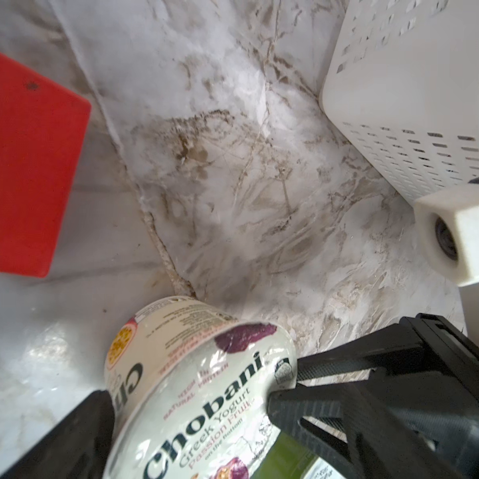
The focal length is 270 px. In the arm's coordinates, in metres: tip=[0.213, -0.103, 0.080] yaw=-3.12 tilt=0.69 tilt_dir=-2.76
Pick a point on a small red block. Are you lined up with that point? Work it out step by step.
Small red block: pixel (12, 166)
Spot straight below the gripper: (219, 391)
Offset right in the picture ~ -0.048 m
Offset up in the picture ~ 0.075 m
Picture right, in the arm's axes = (cos(yaw), sin(yaw)) = (cos(-3.12), sin(-3.12)) = (-1.000, -0.022)
Picture up, in the arm's axes = (-sin(yaw), cos(yaw)) = (0.022, -1.000)
Move = offset right * picture right + offset up * picture up = -0.048 * (-1.000, -0.022) + 0.075 * (0.022, -1.000) = (0.050, -0.074) m
Target = tip + move = (0.213, -0.103) + (0.050, -0.074) = (0.263, -0.177) m
Length of the move = sqrt(0.050**2 + (-0.074)**2) = 0.089 m
Lined up (within 0.02 m)? 0.089 >= 0.02, so no
